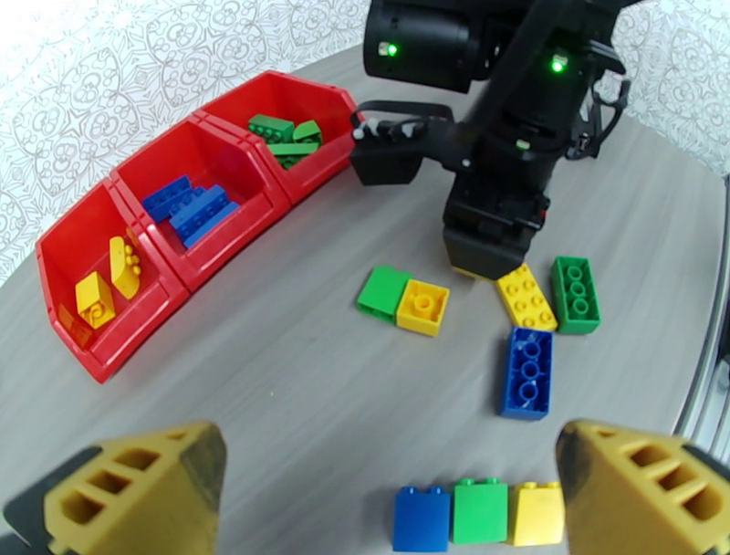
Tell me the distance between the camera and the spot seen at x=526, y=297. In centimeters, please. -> ~29.1 cm
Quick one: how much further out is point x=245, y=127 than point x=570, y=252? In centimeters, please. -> ~10.5 cm
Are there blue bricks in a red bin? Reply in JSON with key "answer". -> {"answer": "yes"}
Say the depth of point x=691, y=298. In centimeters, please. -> ~28.8 cm
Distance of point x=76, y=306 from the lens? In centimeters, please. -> ~28.2 cm
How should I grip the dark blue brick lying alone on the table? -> Pinch it across its long sides.
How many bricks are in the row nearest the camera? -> There are three bricks in that row.
